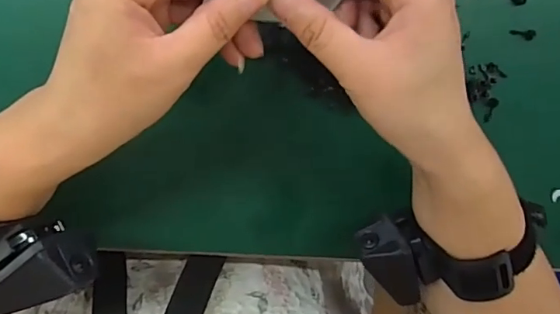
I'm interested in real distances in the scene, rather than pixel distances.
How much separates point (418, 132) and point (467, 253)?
85 mm

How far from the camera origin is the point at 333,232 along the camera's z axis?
0.334m

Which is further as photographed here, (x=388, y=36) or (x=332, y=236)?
(x=332, y=236)

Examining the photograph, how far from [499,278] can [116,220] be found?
0.230 meters

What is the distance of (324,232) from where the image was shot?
0.336 meters

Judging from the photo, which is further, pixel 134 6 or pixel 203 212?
pixel 203 212

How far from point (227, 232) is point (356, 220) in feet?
0.286

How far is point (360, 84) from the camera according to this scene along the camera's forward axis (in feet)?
0.742

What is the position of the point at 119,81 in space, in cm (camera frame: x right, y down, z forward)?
(-6.5, -3.1, 19.7)

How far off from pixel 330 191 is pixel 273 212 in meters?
0.042

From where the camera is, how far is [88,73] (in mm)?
192

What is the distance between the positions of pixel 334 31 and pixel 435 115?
6.0 centimetres

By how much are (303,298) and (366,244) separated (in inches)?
5.13

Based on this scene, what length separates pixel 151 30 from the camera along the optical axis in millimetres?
205

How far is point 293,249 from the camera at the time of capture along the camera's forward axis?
341 mm

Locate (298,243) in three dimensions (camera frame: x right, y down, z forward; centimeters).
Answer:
(1.3, 5.8, 34.0)

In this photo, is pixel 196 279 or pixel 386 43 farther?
pixel 196 279

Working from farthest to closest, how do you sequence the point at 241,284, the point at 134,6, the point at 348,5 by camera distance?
the point at 241,284 → the point at 348,5 → the point at 134,6

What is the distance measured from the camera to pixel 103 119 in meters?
0.204

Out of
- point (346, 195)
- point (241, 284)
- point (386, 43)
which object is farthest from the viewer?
point (241, 284)

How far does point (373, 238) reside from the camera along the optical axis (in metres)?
0.290

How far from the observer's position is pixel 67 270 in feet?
0.785

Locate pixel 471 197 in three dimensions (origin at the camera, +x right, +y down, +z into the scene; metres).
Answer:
(0.096, 0.020, 0.247)
